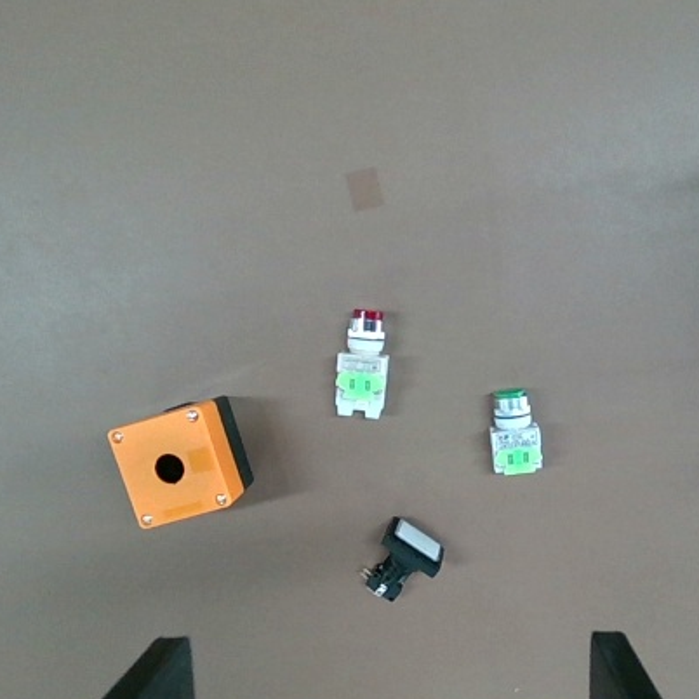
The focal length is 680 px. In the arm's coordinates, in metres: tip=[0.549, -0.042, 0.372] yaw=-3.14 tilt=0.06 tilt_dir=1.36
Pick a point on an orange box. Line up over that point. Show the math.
Orange box: pixel (181, 463)
Spot straight below the gripper: (431, 402)
Error right in the image ≈ -0.183 m
Error up in the image ≈ -0.033 m
Image right, in the arm's axes = (cos(yaw), sin(yaw)) = (cos(-3.14), sin(-3.14)) = (-1.000, -0.002)
Image up, in the arm's axes = (-sin(yaw), cos(yaw)) = (0.002, -1.000)
Move = error right * image right + error up * image up = -0.183 * (-1.000, -0.002) + (-0.033) * (0.002, -1.000) = (0.183, 0.033) m
New position = tip + move = (0.549, -0.042) + (0.183, 0.033) = (0.732, -0.009) m
Distance to move = sqrt(0.183^2 + 0.033^2) = 0.186 m
Lined up already (within 0.02 m)? 0.186 >= 0.02, so no
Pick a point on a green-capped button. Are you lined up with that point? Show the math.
Green-capped button: pixel (513, 433)
Spot straight below the gripper: (431, 402)
Error right in the image ≈ 0.063 m
Error up in the image ≈ -0.021 m
Image right, in the arm's axes = (cos(yaw), sin(yaw)) = (cos(-3.14), sin(-3.14)) = (-1.000, -0.002)
Image up, in the arm's axes = (-sin(yaw), cos(yaw)) = (0.002, -1.000)
Move = error right * image right + error up * image up = 0.063 * (-1.000, -0.002) + (-0.021) * (0.002, -1.000) = (-0.063, 0.021) m
New position = tip + move = (0.549, -0.042) + (-0.063, 0.021) = (0.486, -0.021) m
Distance to move = sqrt((-0.063)^2 + 0.021^2) = 0.066 m
Lined up (within 0.02 m)? 0.066 >= 0.02, so no
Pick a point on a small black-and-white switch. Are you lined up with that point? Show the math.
Small black-and-white switch: pixel (404, 557)
Spot straight below the gripper: (431, 402)
Error right in the image ≈ -0.024 m
Error up in the image ≈ -0.118 m
Image right, in the arm's axes = (cos(yaw), sin(yaw)) = (cos(-3.14), sin(-3.14)) = (-1.000, -0.002)
Image up, in the arm's axes = (-sin(yaw), cos(yaw)) = (0.002, -1.000)
Move = error right * image right + error up * image up = -0.024 * (-1.000, -0.002) + (-0.118) * (0.002, -1.000) = (0.024, 0.118) m
New position = tip + move = (0.549, -0.042) + (0.024, 0.118) = (0.573, 0.076) m
Distance to move = sqrt(0.024^2 + 0.118^2) = 0.120 m
Lined up (within 0.02 m)? 0.120 >= 0.02, so no
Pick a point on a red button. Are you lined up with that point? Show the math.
Red button: pixel (364, 364)
Spot straight below the gripper: (431, 402)
Error right in the image ≈ -0.050 m
Error up in the image ≈ 0.034 m
Image right, in the arm's axes = (cos(yaw), sin(yaw)) = (cos(-3.14), sin(-3.14)) = (-1.000, -0.002)
Image up, in the arm's axes = (-sin(yaw), cos(yaw)) = (0.002, -1.000)
Move = error right * image right + error up * image up = -0.050 * (-1.000, -0.002) + 0.034 * (0.002, -1.000) = (0.050, -0.034) m
New position = tip + move = (0.549, -0.042) + (0.050, -0.034) = (0.599, -0.076) m
Distance to move = sqrt(0.050^2 + (-0.034)^2) = 0.060 m
Lined up (within 0.02 m)? 0.060 >= 0.02, so no
